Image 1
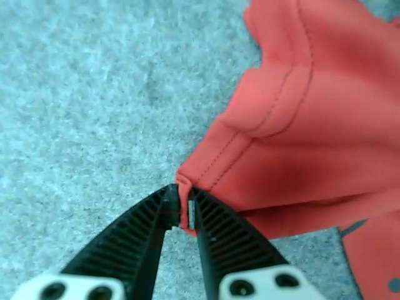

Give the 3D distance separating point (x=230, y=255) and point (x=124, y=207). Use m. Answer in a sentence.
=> It's about 0.072 m.
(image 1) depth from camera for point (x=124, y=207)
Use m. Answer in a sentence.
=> That's 0.142 m.
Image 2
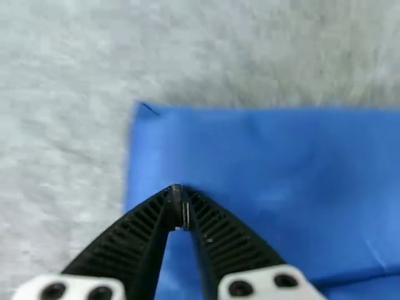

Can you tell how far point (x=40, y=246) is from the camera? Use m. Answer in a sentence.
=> The camera is 0.163 m from point (x=40, y=246).
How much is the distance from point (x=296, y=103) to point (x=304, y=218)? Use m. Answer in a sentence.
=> It comes to 0.063 m.
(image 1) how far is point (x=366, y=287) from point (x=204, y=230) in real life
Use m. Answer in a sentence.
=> It's about 0.126 m.
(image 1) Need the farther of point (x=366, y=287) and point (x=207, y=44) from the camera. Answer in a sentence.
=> Point (x=366, y=287) is further.
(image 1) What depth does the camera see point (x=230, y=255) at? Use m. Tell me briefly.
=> Depth: 0.087 m.
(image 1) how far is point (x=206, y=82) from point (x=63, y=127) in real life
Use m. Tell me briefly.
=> ~0.066 m
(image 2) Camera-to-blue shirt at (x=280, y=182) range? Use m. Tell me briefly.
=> Somewhere near 0.153 m.
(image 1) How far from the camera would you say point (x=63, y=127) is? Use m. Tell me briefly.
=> 0.126 m.
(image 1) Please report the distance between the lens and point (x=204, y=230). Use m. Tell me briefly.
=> 0.099 m from the camera.
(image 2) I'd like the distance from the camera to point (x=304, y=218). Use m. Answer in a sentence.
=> It's about 0.156 m away.
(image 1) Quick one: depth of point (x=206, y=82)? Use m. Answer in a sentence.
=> I'd say 0.121 m.
